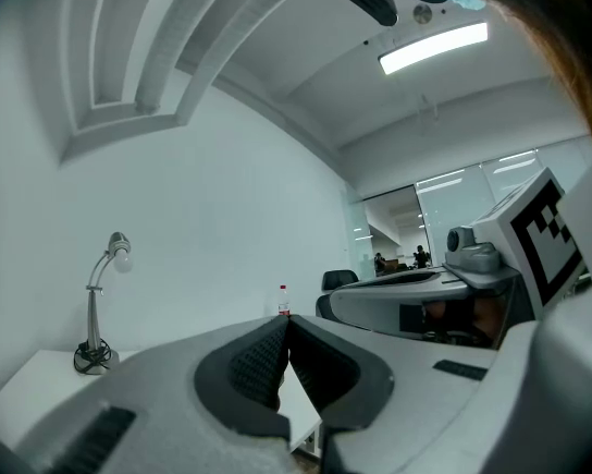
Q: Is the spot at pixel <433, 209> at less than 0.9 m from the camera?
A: No
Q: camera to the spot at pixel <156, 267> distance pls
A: 0.54 m
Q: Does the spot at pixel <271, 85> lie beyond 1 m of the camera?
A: Yes
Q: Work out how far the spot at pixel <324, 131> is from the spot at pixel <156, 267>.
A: 2.99 m
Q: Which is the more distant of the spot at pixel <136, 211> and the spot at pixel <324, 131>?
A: The spot at pixel <324, 131>
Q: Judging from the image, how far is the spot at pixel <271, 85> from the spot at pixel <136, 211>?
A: 2.10 m
